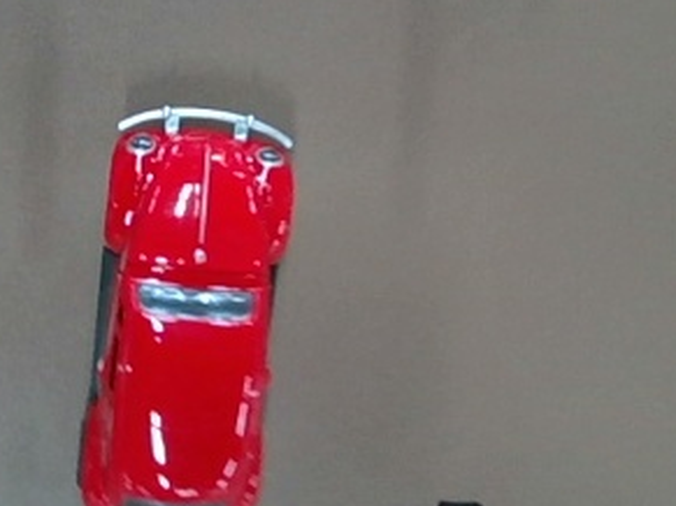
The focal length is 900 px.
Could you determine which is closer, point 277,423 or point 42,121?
point 42,121

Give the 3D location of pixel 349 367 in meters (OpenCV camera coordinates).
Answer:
(0.002, 0.031, 0.247)

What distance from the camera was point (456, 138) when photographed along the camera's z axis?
24.1 centimetres

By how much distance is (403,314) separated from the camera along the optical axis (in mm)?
247

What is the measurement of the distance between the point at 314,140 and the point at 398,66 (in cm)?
2.9

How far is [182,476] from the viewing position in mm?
212

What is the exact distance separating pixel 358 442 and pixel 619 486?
0.256ft

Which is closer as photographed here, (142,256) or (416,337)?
(142,256)

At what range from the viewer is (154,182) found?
8.14 inches

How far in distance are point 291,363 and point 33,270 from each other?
0.236 ft

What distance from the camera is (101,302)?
0.739ft

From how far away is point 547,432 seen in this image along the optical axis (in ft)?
0.865

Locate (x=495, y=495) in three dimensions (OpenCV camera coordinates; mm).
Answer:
(43, 67, 264)

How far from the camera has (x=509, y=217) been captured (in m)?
0.249

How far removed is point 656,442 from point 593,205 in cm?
7.2

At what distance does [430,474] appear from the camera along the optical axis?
0.846ft

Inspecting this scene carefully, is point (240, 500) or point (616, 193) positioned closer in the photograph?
point (240, 500)

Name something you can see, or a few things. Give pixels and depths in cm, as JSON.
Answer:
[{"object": "beetle", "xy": [182, 337], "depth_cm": 20.6}]
